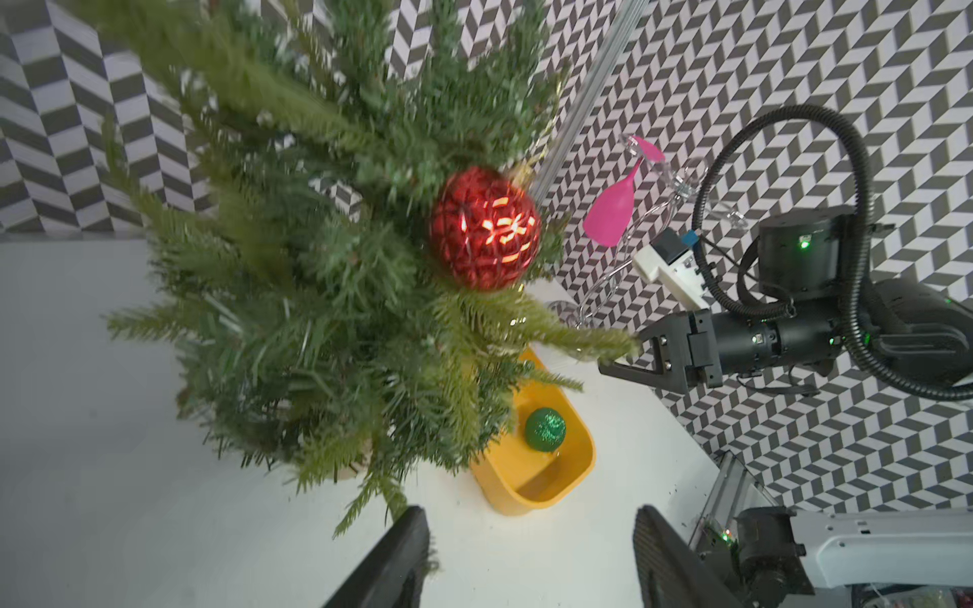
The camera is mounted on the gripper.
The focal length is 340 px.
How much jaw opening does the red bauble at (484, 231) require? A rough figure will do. Roughly 5 centimeters.
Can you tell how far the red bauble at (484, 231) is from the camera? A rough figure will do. It's 15 centimeters away.
